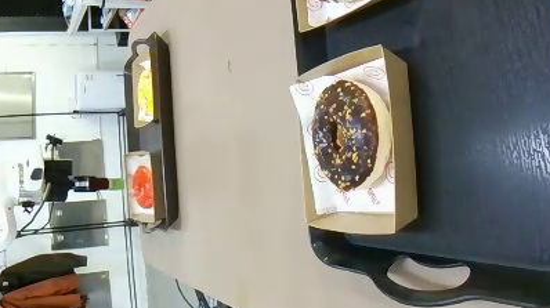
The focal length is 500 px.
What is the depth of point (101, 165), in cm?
447.1
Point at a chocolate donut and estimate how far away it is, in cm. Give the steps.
Location: (351, 130)
Edges: (351, 82), (351, 189)
Span in the image = 189 − 82 = 107 px
Real span ≈ 9.0 cm
Depth = focal length × real span / span in the image = 500 × 9.0 / 107 = 42.1 cm
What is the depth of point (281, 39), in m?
0.560
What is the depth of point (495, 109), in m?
0.302
